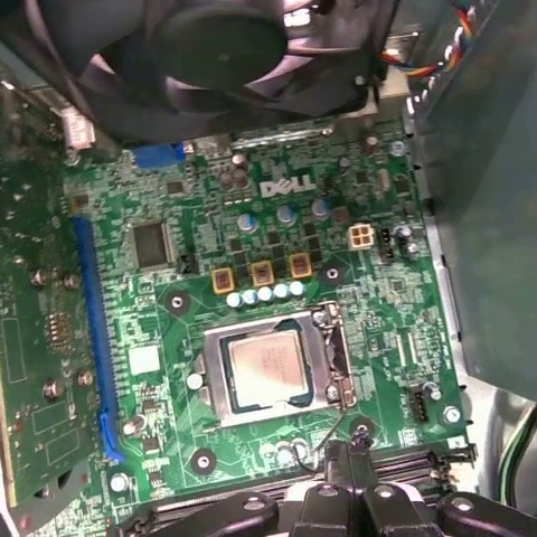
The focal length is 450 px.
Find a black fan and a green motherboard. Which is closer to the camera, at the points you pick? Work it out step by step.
Black fan: pixel (220, 50), depth ~ 11.8 cm
Green motherboard: pixel (198, 324), depth ~ 21.0 cm
Depths: 11.8 < 21.0
Closer to the camera: black fan
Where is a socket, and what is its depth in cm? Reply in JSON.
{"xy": [272, 373], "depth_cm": 20.4}
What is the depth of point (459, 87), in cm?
17.3
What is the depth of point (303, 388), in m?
0.20
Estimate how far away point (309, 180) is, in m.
0.22
